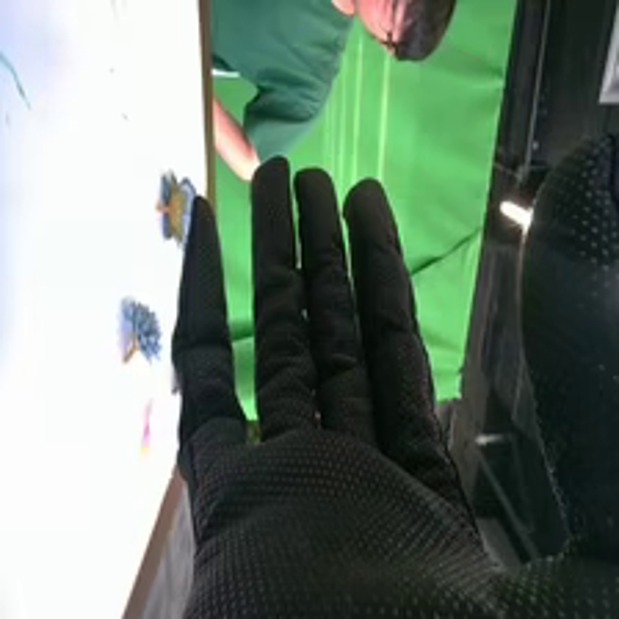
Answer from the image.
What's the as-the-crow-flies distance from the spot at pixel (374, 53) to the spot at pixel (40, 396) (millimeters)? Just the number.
1590
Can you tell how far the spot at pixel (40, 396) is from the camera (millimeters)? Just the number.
166
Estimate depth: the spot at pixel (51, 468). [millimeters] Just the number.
174
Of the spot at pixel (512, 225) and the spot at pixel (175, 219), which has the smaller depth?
spot at pixel (175, 219)
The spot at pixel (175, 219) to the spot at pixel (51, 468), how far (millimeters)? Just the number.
173
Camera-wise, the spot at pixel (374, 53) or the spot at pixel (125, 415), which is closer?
spot at pixel (125, 415)
